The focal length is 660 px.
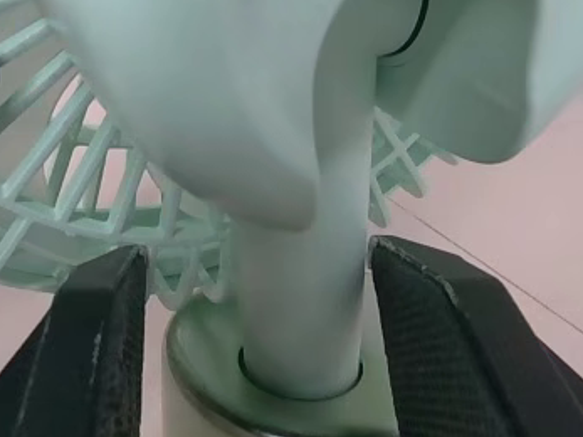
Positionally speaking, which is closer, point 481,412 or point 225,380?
point 481,412

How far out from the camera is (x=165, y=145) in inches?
2.33

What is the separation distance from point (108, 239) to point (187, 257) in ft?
0.05

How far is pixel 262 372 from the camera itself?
9.9 cm

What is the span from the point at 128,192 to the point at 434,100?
46mm

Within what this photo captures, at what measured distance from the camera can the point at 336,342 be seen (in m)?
0.09

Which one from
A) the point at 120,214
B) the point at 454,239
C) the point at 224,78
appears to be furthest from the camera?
the point at 454,239

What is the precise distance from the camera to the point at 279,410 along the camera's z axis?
9.7 centimetres

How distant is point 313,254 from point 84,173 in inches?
1.33

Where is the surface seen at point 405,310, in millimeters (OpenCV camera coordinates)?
(14, 11, 85)

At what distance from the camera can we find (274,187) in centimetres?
6.4

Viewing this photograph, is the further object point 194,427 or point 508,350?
point 194,427

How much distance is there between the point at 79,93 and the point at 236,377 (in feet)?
0.17

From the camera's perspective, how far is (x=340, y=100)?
7.7cm

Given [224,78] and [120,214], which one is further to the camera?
[120,214]

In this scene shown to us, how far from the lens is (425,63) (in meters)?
0.07

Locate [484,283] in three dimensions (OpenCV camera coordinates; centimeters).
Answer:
(2.1, 0.7, 7.6)

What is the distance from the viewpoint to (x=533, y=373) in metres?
0.07

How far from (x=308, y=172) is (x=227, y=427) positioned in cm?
5.2

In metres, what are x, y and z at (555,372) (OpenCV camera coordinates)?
(0.025, 0.015, 0.067)

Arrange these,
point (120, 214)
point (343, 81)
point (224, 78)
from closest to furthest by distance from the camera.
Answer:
1. point (224, 78)
2. point (343, 81)
3. point (120, 214)

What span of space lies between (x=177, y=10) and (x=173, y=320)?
7.1 centimetres

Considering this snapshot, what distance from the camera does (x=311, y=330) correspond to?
91mm
